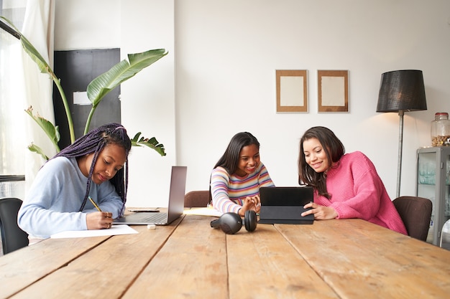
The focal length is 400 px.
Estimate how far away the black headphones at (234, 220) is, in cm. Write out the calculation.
Edge pixels: (210, 225), (257, 220)
Physical span ≈ 16.6 cm
Apparent span = sqrt((257 - 210)^2 + (225 - 220)^2) = 47 px
Depth = focal length * physical span / apparent span = 400 * 16.6 / 47 = 141.3 cm
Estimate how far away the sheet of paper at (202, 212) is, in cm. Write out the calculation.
Edge pixels: (184, 210), (222, 213)
Physical span ≈ 19.5 cm
Apparent span = sqrt((222 - 184)^2 + (213 - 210)^2) = 38 px
Depth = focal length * physical span / apparent span = 400 * 19.5 / 38 = 205.3 cm
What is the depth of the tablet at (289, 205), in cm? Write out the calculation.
Edge pixels: (260, 200), (313, 200)
Physical span ≈ 22.1 cm
Apparent span = 313 - 260 = 53 px
Depth = focal length * physical span / apparent span = 400 * 22.1 / 53 = 166.8 cm
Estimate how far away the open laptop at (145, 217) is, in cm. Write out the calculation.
Edge pixels: (122, 224), (185, 166)
Physical span ≈ 37.3 cm
Apparent span = sqrt((185 - 122)^2 + (224 - 166)^2) = 86 px
Depth = focal length * physical span / apparent span = 400 * 37.3 / 86 = 173.5 cm
